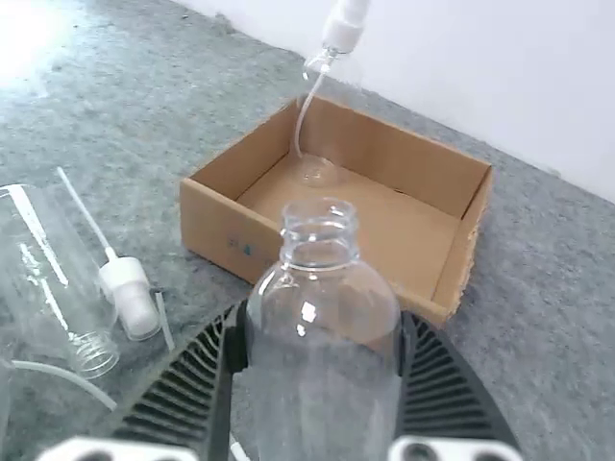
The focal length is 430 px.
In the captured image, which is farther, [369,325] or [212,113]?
[212,113]

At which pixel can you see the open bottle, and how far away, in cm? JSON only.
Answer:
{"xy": [321, 327], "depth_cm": 11.2}

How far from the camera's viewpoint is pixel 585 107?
48.6 centimetres

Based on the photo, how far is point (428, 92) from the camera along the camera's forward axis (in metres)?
0.553

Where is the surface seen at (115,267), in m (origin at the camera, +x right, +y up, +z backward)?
(-0.123, -0.022, -0.267)

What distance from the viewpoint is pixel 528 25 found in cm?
46.8

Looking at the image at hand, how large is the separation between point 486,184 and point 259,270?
0.683ft

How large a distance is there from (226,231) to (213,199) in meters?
0.025

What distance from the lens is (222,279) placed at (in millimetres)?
311

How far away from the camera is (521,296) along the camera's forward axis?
0.361 meters

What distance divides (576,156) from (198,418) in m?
0.557

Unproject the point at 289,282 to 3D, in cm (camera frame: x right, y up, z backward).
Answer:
(-0.7, -1.4, -11.6)

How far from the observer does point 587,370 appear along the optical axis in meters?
0.321

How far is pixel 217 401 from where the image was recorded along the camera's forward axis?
94mm

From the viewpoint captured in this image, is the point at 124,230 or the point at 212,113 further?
the point at 212,113

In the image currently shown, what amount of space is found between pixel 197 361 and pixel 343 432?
0.047 metres

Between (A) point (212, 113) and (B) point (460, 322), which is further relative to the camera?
(A) point (212, 113)

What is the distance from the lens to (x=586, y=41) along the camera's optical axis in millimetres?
450
